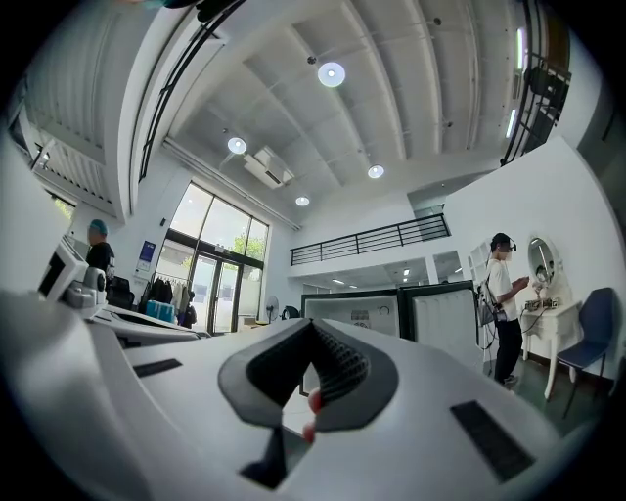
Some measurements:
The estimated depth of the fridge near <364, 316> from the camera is 0.65 metres.
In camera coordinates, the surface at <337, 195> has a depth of 5.83 metres.
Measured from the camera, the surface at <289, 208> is 6.15 metres away.
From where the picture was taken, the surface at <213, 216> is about 4.01 metres away.
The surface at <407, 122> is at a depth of 3.20 metres.
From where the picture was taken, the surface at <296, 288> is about 5.89 metres away.
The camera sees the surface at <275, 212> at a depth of 5.22 metres.
